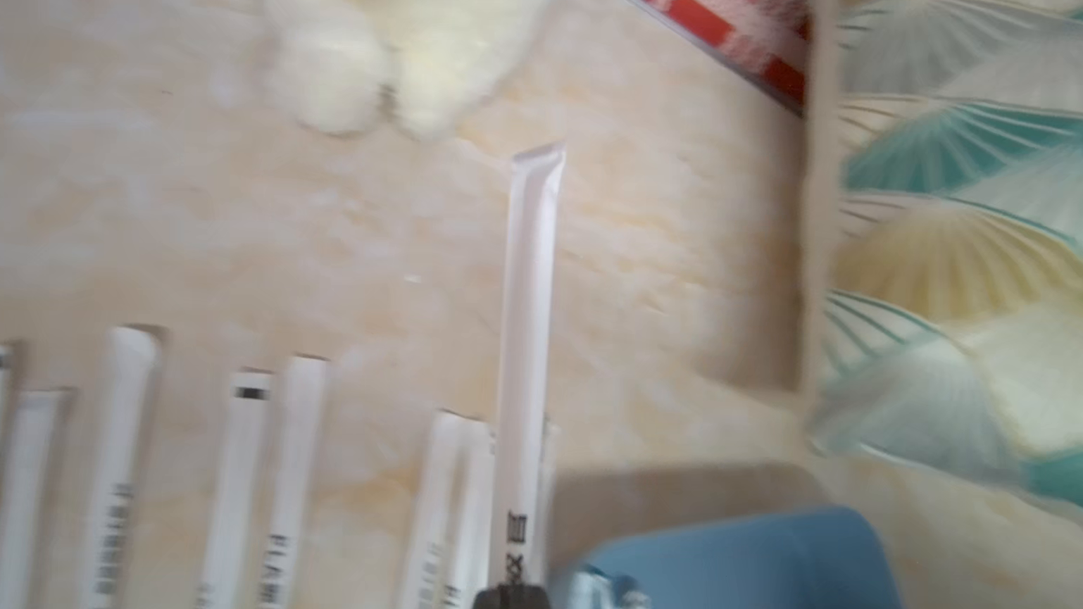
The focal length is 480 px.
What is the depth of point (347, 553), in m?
0.19
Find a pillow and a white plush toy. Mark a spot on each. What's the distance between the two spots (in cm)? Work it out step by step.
Pillow: pixel (990, 193), depth: about 22.7 cm
White plush toy: pixel (403, 10), depth: about 22.9 cm
Difference in the image plane: about 29.3 cm
Depth difference = 22.9 - 22.7 = 0.2 cm
Straight-line distance = sqrt(difference in the image plane^2 + depth difference^2) = sqrt(29.3^2 + 0.2^2) = 29.3 cm
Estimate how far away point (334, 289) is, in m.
0.22
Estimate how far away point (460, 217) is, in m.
0.26
